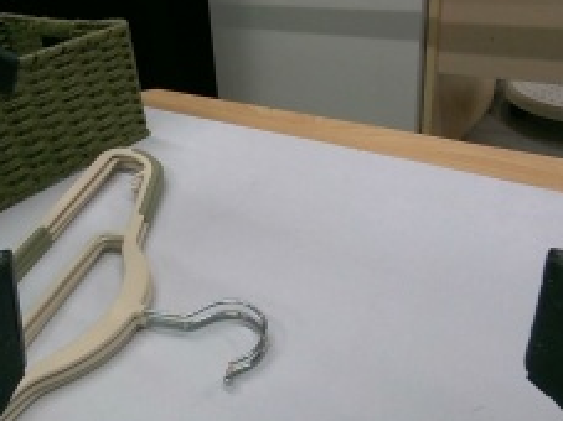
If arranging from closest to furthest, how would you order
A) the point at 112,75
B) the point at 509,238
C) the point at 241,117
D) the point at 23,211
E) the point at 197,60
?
the point at 509,238 < the point at 23,211 < the point at 112,75 < the point at 241,117 < the point at 197,60

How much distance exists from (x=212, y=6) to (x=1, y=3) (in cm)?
84.0

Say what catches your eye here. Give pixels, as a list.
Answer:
- hanger [135, 286]

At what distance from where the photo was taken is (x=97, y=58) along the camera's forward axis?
50.8 centimetres

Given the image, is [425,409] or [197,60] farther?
[197,60]

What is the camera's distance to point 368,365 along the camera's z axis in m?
0.29

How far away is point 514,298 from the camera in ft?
1.08

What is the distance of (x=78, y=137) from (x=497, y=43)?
122.6 centimetres

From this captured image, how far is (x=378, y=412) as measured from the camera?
0.867 feet

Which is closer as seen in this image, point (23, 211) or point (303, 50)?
point (23, 211)

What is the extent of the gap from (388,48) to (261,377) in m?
1.42

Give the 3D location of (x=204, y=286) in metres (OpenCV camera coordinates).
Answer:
(-0.052, 0.051, 0.356)

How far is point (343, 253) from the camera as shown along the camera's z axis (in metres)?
0.38

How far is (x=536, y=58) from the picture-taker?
1.40 m

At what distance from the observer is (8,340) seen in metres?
0.08

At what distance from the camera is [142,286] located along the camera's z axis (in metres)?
0.35

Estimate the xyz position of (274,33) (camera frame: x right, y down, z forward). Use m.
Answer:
(-0.029, -0.560, 1.738)

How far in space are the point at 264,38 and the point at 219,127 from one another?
4.158 feet
